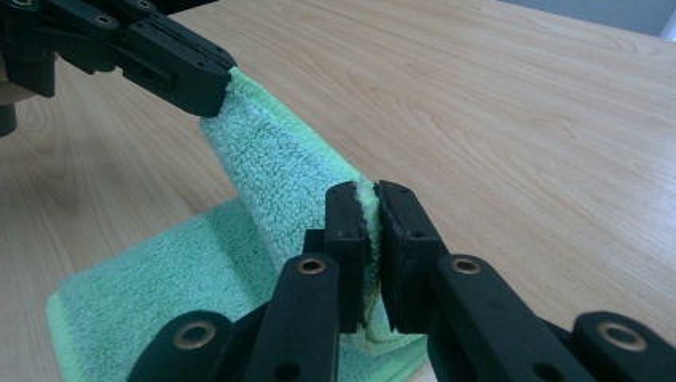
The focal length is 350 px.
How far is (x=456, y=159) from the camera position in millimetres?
231

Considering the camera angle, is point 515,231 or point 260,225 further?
point 515,231

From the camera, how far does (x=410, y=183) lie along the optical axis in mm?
217

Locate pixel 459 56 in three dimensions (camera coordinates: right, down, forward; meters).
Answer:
(0.119, -0.130, 0.335)

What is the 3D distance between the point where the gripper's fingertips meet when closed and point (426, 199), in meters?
0.105

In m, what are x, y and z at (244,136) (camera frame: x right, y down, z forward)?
(-0.034, -0.020, 0.126)

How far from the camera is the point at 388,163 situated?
232mm

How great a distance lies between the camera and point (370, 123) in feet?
0.866

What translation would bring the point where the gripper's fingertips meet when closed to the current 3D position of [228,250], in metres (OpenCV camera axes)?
(-0.067, 0.026, 0.074)

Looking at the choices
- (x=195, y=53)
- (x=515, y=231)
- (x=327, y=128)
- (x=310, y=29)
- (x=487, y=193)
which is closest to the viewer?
(x=195, y=53)

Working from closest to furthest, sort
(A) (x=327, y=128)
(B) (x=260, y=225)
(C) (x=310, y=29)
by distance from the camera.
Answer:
(B) (x=260, y=225) → (A) (x=327, y=128) → (C) (x=310, y=29)

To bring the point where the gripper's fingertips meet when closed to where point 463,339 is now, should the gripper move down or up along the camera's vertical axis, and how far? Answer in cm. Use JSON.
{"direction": "down", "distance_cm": 1.8}

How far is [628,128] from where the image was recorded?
0.245 m

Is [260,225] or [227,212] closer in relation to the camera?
[260,225]

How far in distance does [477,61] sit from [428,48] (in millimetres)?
52

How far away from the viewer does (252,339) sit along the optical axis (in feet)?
0.200

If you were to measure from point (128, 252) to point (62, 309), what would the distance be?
1.48 inches

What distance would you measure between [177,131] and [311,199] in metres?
0.213

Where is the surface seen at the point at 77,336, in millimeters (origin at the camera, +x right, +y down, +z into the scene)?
(-118, 67, 156)

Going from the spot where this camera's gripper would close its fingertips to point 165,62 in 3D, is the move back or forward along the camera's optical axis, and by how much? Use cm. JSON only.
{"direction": "forward", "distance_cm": 2.1}

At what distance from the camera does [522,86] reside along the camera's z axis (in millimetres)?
291

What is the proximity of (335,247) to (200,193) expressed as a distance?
171 mm

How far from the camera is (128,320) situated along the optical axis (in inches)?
6.31

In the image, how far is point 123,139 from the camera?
0.267 metres

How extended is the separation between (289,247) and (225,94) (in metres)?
0.072

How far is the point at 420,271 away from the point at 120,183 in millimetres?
228

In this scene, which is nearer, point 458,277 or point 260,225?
point 458,277
